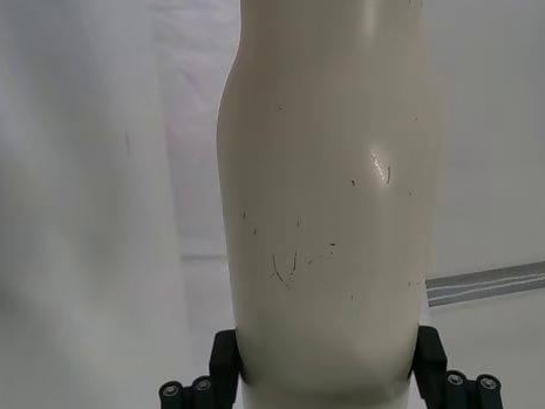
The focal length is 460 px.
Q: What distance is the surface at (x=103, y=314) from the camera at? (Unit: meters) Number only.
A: 0.277
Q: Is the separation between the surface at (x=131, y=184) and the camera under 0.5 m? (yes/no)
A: yes
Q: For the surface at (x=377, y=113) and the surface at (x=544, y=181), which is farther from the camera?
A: surface at (x=544, y=181)
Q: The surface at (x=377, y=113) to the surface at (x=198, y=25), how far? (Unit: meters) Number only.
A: 0.562
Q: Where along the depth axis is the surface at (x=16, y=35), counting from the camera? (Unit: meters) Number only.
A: 0.217
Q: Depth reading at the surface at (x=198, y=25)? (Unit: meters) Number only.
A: 0.610
